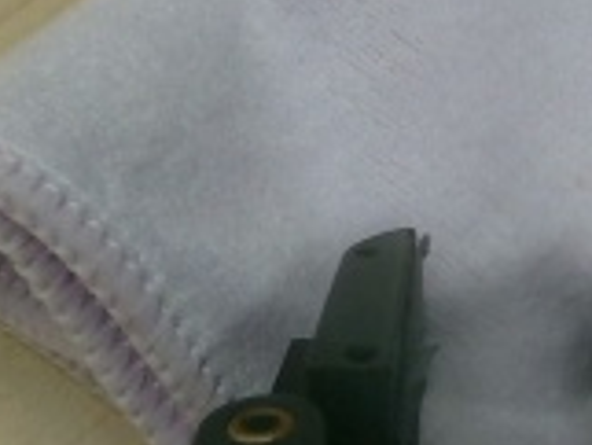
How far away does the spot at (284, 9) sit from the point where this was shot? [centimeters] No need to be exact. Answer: ~13 centimeters
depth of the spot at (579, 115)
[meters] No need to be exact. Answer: ~0.14 meters
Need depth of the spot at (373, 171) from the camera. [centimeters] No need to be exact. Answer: ~12 centimeters
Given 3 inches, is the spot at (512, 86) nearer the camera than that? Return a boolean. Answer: False
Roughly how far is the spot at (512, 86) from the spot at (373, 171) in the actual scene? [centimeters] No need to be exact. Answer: ~4 centimeters
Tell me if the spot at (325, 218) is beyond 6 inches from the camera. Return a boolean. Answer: False
